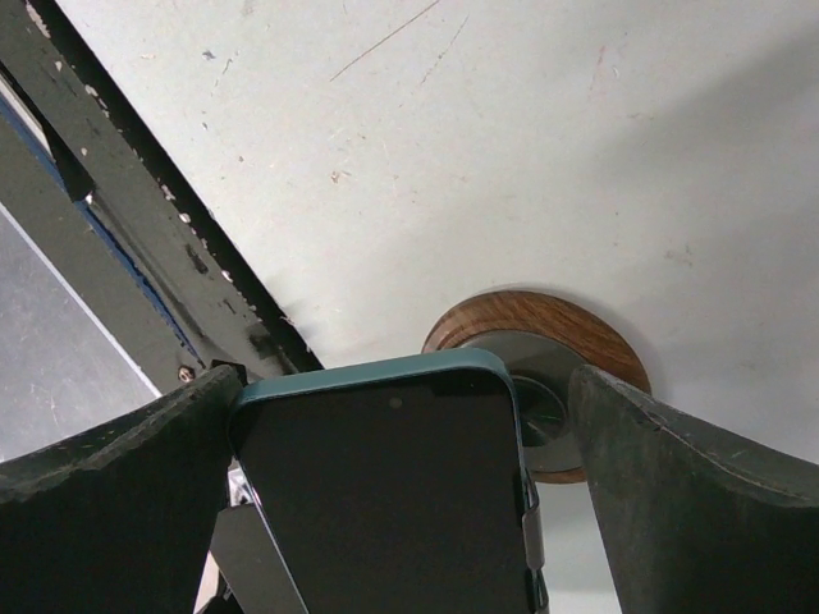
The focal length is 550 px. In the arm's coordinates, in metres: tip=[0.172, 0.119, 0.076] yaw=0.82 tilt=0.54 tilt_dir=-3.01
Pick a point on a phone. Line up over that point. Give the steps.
Phone: at (376, 447)
Going straight down, the gripper lands at: (403, 374)
Gap right in the image ~ -0.002 m
Gap up in the image ~ -0.014 m
Image right, in the arm's axes = (cos(yaw), sin(yaw)) = (cos(0.82), sin(0.82)) = (0.682, 0.731)
Image up, in the arm's axes = (-sin(yaw), cos(yaw)) = (-0.731, 0.682)
Move = gap right * image right + gap up * image up = -0.002 * (0.682, 0.731) + (-0.014) * (-0.731, 0.682) = (0.009, -0.011) m
New position = tip + move = (0.172, 0.119) + (0.009, -0.011) = (0.181, 0.108) m
Distance to move = sqrt(0.009**2 + (-0.011)**2) = 0.014 m
Already lined up (within 0.02 m)? 0.014 < 0.02, so yes
